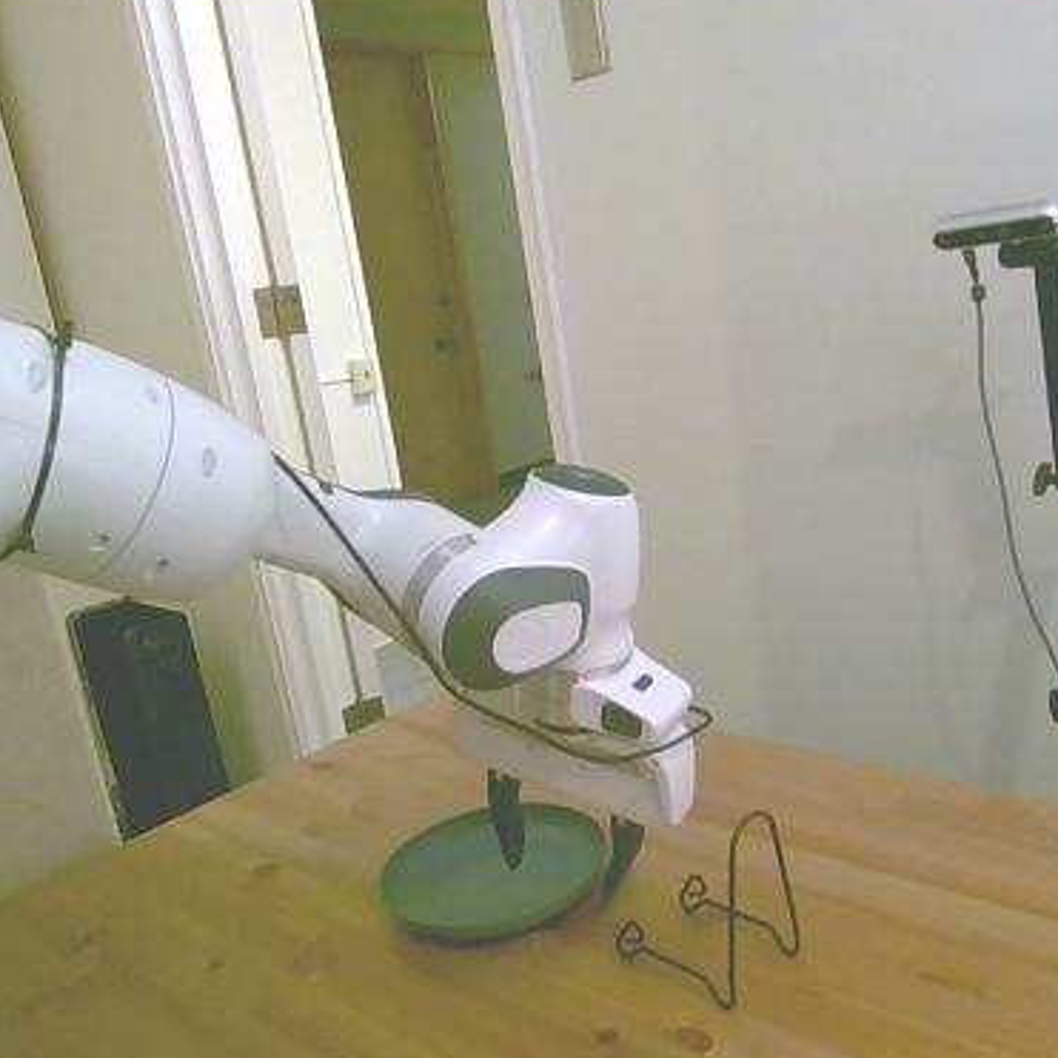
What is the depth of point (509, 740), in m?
0.859
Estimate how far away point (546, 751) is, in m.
0.846
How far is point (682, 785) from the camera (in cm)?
81.0
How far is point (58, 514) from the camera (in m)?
0.486
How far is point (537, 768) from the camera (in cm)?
85.5
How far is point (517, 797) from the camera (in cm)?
89.0
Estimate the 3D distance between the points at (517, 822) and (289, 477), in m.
0.354
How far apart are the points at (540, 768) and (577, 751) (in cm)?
3.8
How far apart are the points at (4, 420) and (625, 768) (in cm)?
48.5
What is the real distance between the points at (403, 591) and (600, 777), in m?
0.216
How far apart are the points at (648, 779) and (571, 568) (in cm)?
17.8
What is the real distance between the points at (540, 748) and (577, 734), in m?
0.045
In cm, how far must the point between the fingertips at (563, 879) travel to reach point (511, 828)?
6.0
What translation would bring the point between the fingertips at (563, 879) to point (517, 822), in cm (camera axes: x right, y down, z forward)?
-3.6, -4.8, -0.8
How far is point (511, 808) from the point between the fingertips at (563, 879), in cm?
7.5
